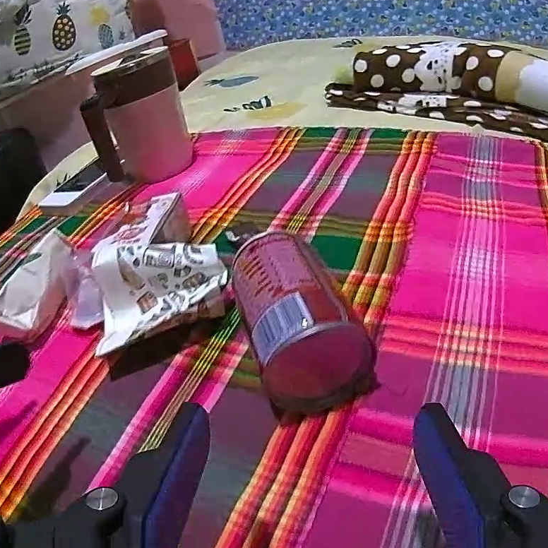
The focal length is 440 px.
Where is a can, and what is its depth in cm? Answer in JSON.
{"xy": [300, 321], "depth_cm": 17.1}
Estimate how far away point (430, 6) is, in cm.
104.8
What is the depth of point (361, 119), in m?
0.67
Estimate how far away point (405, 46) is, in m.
0.65
